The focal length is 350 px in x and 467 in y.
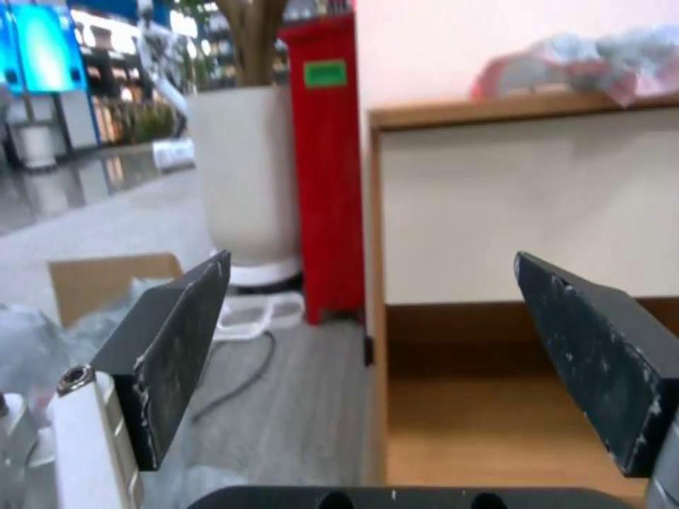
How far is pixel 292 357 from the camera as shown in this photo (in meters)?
0.84

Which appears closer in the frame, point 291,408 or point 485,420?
point 485,420

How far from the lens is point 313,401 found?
2.339ft

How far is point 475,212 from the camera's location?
0.35 m

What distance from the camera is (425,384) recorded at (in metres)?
0.61

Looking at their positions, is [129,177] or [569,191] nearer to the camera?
[569,191]

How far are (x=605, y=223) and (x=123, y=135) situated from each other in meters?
6.57

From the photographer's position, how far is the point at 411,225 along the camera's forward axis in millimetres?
364

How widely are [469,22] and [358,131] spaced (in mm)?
304

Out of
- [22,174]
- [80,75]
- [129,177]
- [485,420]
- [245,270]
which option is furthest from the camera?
[80,75]

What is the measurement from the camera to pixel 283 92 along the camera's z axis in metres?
0.92

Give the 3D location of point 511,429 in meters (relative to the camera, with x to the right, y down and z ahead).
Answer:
(0.257, 0.200, 0.522)

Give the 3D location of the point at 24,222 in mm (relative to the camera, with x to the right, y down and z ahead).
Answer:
(-2086, -154, 2244)

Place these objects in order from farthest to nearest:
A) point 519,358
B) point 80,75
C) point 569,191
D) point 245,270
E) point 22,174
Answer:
point 80,75 → point 22,174 → point 245,270 → point 519,358 → point 569,191

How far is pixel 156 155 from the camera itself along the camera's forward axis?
12.608ft

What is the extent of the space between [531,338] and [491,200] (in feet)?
1.45

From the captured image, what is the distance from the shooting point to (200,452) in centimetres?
61.8

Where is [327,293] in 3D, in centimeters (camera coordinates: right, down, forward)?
(-3.8, 8.1, 94.1)

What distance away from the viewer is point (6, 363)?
1.607 feet

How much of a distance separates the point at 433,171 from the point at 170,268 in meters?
0.62

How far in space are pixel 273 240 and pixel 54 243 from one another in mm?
1549

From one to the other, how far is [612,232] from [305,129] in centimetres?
62.9
